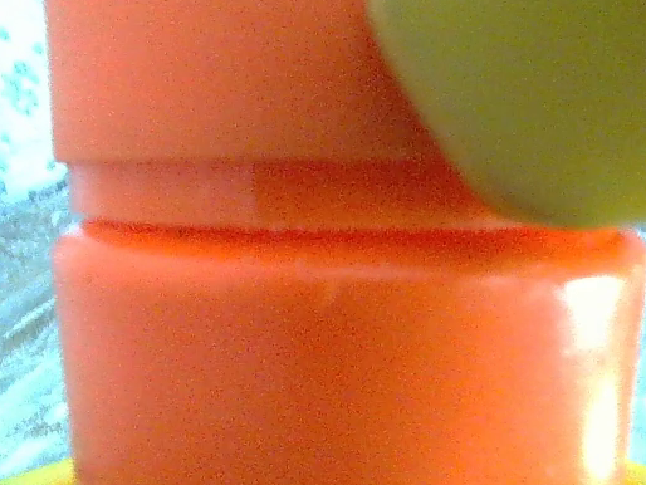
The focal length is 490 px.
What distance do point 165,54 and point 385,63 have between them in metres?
0.02

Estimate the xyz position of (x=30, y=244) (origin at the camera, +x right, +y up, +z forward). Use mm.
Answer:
(-263, -2, 451)

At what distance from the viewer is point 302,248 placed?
43 mm

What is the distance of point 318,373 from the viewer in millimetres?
42

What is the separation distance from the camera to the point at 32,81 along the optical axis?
46.0 cm

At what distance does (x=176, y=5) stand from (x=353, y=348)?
1.22 inches

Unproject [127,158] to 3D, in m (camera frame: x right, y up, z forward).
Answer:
(-0.017, 0.007, 0.045)

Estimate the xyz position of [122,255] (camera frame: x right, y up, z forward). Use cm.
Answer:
(-1.8, -0.1, 4.5)

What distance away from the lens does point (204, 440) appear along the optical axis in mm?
44

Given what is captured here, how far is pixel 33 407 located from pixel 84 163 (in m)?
0.36

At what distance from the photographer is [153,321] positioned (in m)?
0.04

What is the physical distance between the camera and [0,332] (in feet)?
1.26

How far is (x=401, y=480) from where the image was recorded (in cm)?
4.3

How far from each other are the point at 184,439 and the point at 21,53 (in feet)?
1.66

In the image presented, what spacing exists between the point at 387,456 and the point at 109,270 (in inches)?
1.18

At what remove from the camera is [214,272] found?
4.2cm

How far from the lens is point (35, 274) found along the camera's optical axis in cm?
42.6
